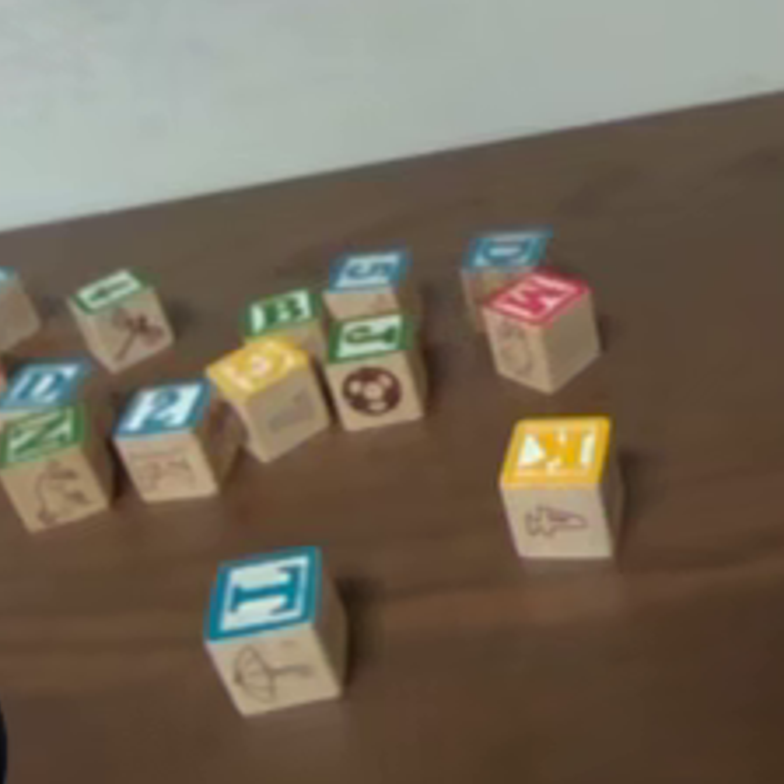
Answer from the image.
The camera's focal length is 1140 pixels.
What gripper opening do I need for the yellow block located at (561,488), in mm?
About 32 mm.

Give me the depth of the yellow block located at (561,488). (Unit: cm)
About 33.1 cm.

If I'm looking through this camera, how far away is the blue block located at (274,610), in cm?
About 30.5 cm.

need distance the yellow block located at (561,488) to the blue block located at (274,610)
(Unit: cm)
About 8.7 cm.

